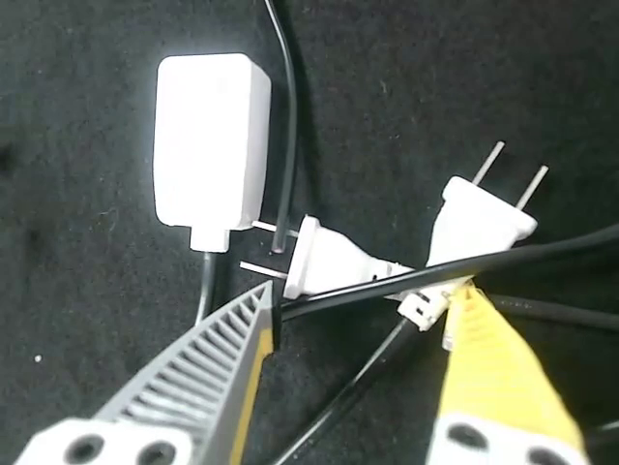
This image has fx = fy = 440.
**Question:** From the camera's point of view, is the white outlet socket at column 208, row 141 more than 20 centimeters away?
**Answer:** No.

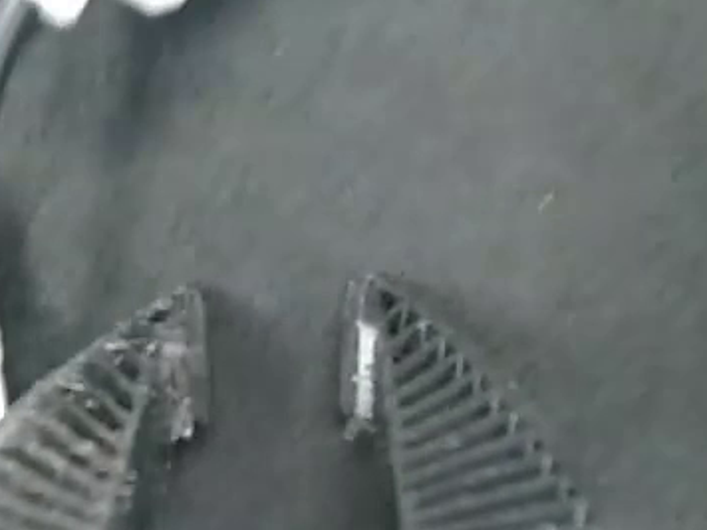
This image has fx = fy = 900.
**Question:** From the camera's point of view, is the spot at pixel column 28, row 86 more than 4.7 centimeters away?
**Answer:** Yes.

